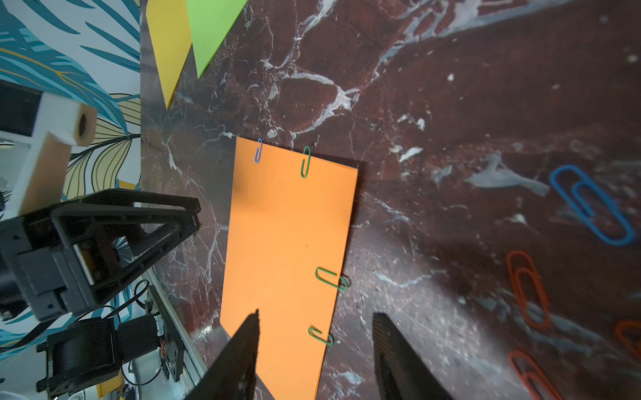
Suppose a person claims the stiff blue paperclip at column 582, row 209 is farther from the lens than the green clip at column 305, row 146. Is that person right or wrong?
wrong
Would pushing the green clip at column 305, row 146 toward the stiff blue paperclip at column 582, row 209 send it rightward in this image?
yes
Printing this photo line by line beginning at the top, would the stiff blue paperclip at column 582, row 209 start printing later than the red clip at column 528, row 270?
no
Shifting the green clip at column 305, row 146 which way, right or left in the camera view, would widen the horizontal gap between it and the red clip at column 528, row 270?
left
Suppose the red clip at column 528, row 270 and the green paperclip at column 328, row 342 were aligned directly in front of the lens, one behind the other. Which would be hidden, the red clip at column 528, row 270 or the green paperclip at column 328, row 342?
the green paperclip
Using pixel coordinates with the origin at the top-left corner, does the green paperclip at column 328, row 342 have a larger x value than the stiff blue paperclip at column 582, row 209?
no
